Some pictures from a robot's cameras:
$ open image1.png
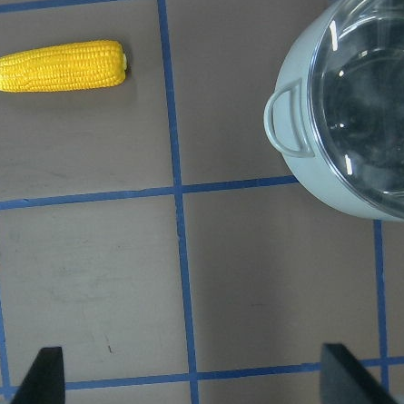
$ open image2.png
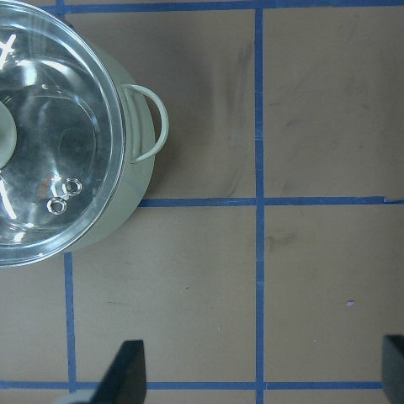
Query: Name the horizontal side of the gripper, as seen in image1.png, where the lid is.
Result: right
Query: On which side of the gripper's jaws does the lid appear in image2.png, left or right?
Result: left
